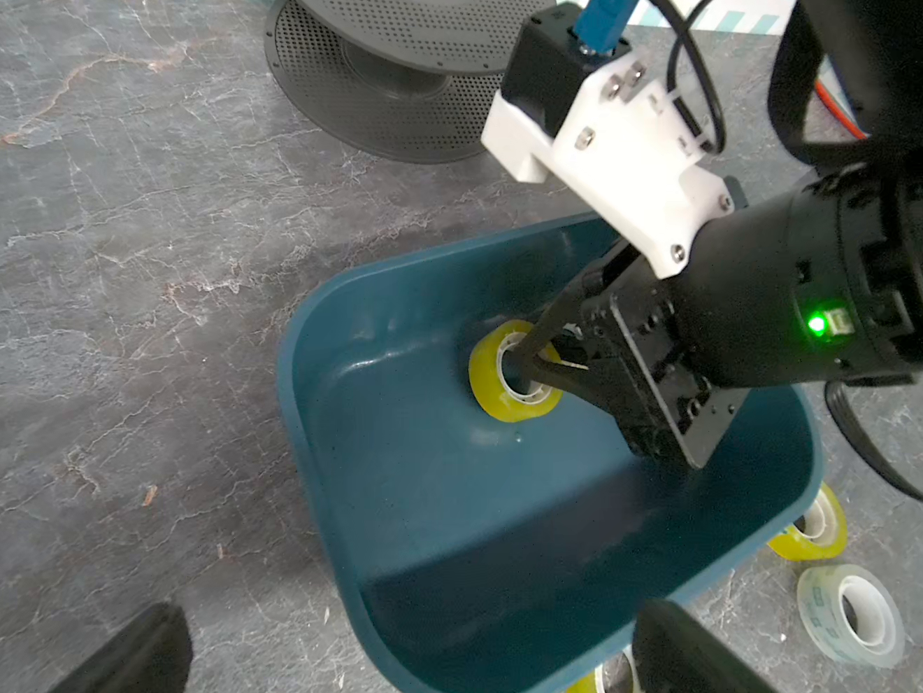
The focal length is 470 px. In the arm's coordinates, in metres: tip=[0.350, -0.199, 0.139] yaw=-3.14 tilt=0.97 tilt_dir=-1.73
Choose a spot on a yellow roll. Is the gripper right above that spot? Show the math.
Yellow roll: at (810, 544)
Going straight down, the gripper lands at: (358, 630)
Gap right in the picture ≈ 0.260 m
Gap up in the picture ≈ 0.038 m
Picture right, in the arm's axes = (cos(yaw), sin(yaw)) = (cos(-3.14), sin(-3.14)) = (-1.000, -0.002)
Picture up, in the arm's axes = (-sin(yaw), cos(yaw)) = (0.002, -1.000)
Move = gap right · picture right + gap up · picture up = 0.260 · (-1.000, -0.002) + 0.038 · (0.002, -1.000) = (-0.260, -0.039) m
Target = tip + move = (0.350, -0.199) + (-0.260, -0.039) = (0.090, -0.238) m
Length of the move = √((-0.260)² + (-0.039)²) = 0.263 m
Lined up (within 0.02 m)? 0.263 ≥ 0.02, so no
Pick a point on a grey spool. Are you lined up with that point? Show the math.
Grey spool: at (409, 115)
Going straight down, the gripper lands at: (358, 630)
Gap right in the picture ≈ 0.031 m
Gap up in the picture ≈ 0.309 m
Picture right, in the arm's axes = (cos(yaw), sin(yaw)) = (cos(-3.14), sin(-3.14)) = (-1.000, -0.002)
Picture up, in the arm's axes = (-sin(yaw), cos(yaw)) = (0.002, -1.000)
Move = gap right · picture right + gap up · picture up = 0.031 · (-1.000, -0.002) + 0.309 · (0.002, -1.000) = (-0.030, -0.309) m
Target = tip + move = (0.350, -0.199) + (-0.030, -0.309) = (0.320, -0.508) m
Length of the move = √((-0.030)² + (-0.309)²) = 0.310 m
Lined up (within 0.02 m)? 0.310 ≥ 0.02, so no
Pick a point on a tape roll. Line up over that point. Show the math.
Tape roll: at (847, 609)
Going straight down, the gripper lands at: (358, 630)
Gap right in the picture ≈ 0.289 m
Gap up in the picture ≈ 0.009 m
Picture right, in the arm's axes = (cos(yaw), sin(yaw)) = (cos(-3.14), sin(-3.14)) = (-1.000, -0.002)
Picture up, in the arm's axes = (-sin(yaw), cos(yaw)) = (0.002, -1.000)
Move = gap right · picture right + gap up · picture up = 0.289 · (-1.000, -0.002) + 0.009 · (0.002, -1.000) = (-0.289, -0.010) m
Target = tip + move = (0.350, -0.199) + (-0.289, -0.010) = (0.061, -0.209) m
Length of the move = √((-0.289)² + (-0.010)²) = 0.289 m
Lined up before moving (within 0.02 m)? 0.289 ≥ 0.02, so no
